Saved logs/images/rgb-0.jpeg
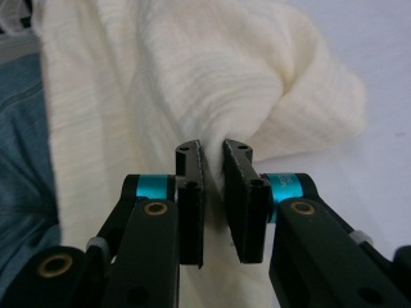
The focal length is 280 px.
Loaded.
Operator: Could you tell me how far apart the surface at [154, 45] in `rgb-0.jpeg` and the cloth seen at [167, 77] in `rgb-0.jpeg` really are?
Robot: about 25 mm
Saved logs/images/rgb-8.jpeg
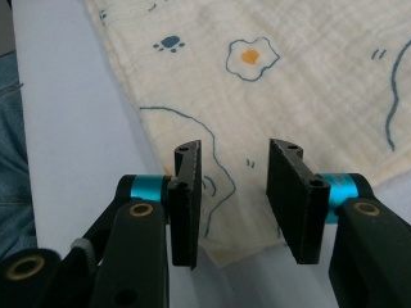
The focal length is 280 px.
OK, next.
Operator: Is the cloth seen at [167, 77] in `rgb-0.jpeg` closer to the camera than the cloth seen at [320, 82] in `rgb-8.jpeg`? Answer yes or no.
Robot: no
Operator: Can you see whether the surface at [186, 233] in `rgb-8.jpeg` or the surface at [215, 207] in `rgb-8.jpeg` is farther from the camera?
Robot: the surface at [215, 207] in `rgb-8.jpeg`
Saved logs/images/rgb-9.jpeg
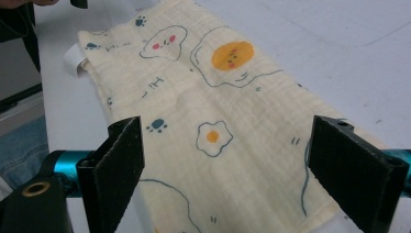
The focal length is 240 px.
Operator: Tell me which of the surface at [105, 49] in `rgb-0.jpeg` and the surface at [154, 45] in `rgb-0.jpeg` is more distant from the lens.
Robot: the surface at [105, 49] in `rgb-0.jpeg`
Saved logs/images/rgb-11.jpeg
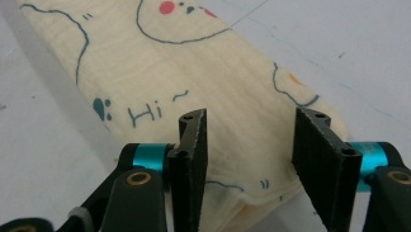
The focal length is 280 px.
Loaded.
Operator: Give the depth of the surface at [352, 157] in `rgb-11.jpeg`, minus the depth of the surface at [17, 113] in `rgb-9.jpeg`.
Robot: -1141 mm
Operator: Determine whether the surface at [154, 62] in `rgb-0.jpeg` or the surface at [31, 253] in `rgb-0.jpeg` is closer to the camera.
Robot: the surface at [154, 62] in `rgb-0.jpeg`
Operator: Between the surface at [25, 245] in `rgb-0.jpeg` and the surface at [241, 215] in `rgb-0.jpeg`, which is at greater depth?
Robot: the surface at [25, 245] in `rgb-0.jpeg`
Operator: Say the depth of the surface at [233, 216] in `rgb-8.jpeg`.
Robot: about 107 mm
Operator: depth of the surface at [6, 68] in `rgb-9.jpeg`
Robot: about 1444 mm
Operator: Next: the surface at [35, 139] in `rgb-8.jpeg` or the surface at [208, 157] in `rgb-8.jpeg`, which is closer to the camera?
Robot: the surface at [208, 157] in `rgb-8.jpeg`
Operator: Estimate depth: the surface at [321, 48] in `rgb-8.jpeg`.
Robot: about 141 mm
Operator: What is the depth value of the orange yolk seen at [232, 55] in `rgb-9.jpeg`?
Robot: about 203 mm
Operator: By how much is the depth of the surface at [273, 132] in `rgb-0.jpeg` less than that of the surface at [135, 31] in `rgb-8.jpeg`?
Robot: 32 mm
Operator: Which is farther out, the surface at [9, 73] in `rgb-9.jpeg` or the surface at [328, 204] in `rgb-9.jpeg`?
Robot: the surface at [9, 73] in `rgb-9.jpeg`
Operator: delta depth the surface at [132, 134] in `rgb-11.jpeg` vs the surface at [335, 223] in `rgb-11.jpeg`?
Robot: about 31 mm
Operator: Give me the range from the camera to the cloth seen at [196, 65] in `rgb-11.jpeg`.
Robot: about 106 mm
